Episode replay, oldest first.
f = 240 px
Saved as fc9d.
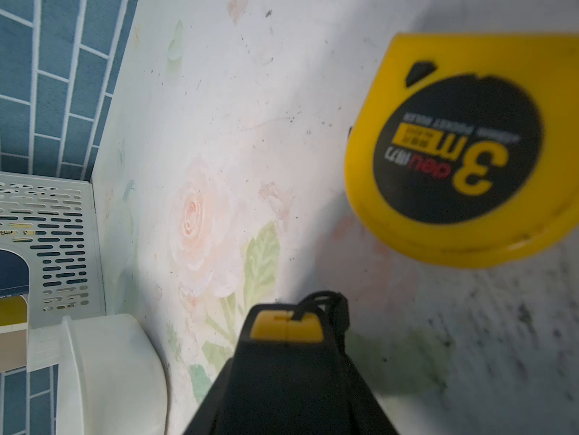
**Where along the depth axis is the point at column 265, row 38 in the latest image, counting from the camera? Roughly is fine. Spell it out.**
one hundred fifty millimetres

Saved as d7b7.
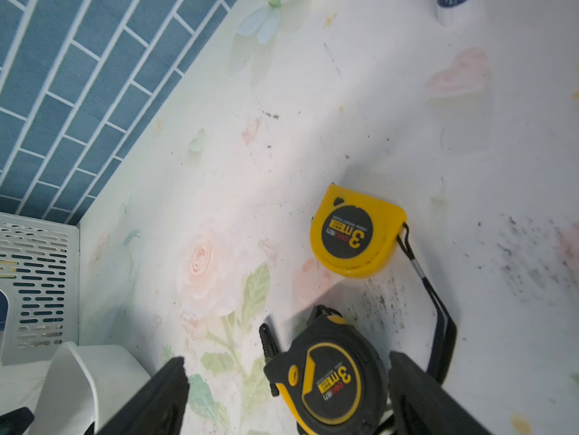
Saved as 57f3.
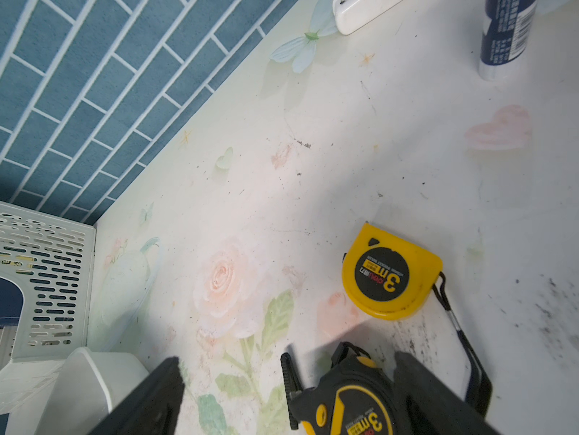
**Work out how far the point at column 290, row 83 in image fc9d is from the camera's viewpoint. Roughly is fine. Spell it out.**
one hundred thirty-five millimetres

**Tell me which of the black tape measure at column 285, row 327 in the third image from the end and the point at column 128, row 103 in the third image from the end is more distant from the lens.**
the point at column 128, row 103 in the third image from the end

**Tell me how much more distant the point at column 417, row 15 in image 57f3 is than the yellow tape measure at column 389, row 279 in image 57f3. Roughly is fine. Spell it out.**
eighty-nine millimetres

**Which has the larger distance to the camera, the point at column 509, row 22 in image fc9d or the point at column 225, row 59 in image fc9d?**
the point at column 225, row 59 in image fc9d

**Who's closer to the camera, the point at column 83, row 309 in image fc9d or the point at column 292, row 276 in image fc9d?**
the point at column 292, row 276 in image fc9d

